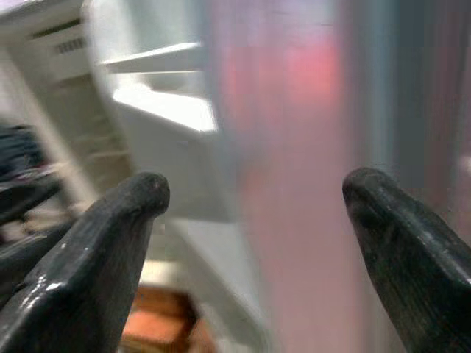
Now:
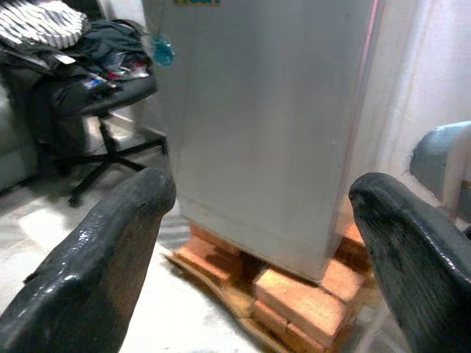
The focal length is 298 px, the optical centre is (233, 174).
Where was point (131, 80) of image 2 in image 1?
[39, 179]
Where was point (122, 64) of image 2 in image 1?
[24, 167]
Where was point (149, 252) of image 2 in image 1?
on the gripper
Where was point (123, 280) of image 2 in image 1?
on the gripper
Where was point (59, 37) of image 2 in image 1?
out of view
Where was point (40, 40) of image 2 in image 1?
out of view
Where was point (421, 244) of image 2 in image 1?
on the gripper
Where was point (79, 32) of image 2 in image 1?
out of view
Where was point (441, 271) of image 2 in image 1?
on the gripper
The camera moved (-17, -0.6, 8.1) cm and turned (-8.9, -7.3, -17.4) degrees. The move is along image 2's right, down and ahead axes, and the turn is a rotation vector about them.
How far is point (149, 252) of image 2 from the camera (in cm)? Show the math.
Match in image 1: it moves with the camera, so can't triangulate
Depth: about 8.5 cm
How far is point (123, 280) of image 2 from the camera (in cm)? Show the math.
Match in image 1: it moves with the camera, so can't triangulate
Depth: about 6.8 cm
